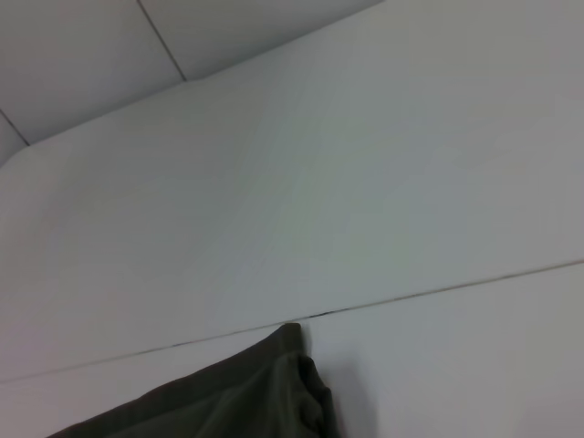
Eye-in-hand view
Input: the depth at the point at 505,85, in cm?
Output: 46.9
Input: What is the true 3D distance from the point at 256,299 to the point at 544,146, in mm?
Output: 227
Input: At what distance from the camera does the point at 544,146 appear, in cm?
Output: 38.6
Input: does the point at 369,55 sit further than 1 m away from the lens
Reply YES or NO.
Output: NO
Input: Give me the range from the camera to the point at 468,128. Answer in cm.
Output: 44.3
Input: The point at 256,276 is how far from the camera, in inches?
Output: 16.3
